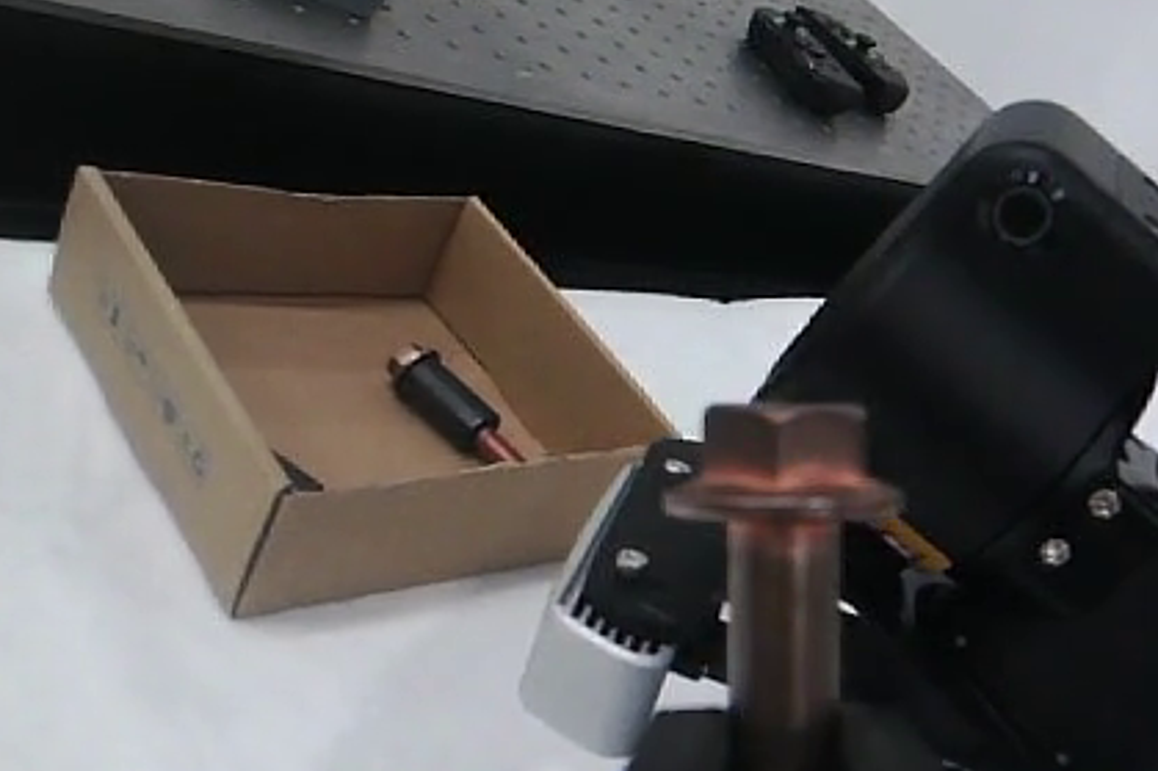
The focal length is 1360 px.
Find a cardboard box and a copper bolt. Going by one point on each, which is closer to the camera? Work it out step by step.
Cardboard box: pixel (233, 316), depth ≈ 48.2 cm
Copper bolt: pixel (786, 482), depth ≈ 10.7 cm
Depths: 10.7 < 48.2
Closer to the camera: copper bolt
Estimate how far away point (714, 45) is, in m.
0.819
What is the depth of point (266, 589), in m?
0.377
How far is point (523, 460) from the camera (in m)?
0.483
